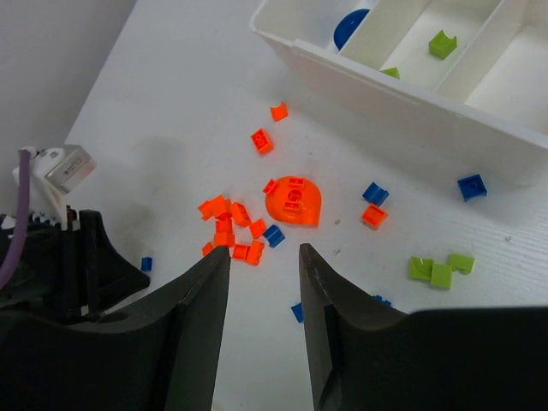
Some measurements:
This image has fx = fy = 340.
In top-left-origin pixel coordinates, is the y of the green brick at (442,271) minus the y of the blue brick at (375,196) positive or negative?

positive

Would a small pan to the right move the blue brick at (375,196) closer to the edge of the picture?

no

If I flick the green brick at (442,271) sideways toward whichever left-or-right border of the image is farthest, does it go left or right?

left

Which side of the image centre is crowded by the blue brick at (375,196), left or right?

right

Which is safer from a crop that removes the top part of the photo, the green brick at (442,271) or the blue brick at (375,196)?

the green brick

